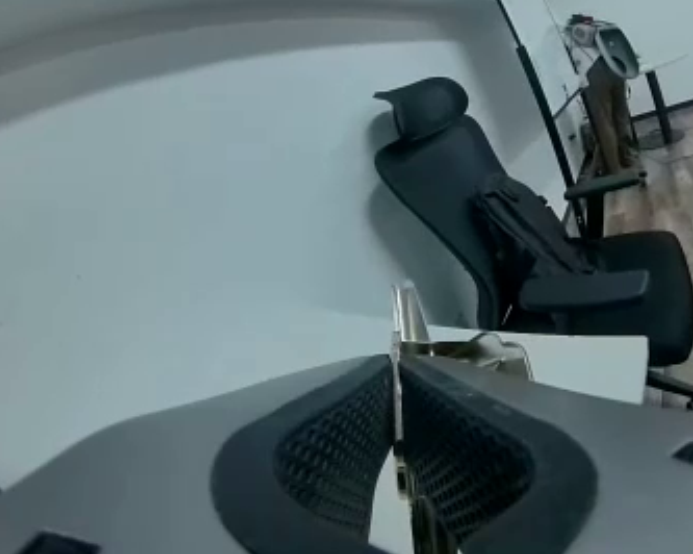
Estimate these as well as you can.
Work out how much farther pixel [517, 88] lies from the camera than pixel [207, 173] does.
975 millimetres.
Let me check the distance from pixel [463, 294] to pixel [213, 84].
1047 millimetres.
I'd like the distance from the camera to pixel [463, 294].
1149 millimetres.
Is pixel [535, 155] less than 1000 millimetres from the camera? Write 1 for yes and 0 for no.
0
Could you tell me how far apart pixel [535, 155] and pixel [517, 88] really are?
464 millimetres.
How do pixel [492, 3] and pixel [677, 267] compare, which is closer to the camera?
Pixel [677, 267].
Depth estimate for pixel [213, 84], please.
595 millimetres.
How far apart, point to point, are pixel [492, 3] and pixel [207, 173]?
1761 millimetres.
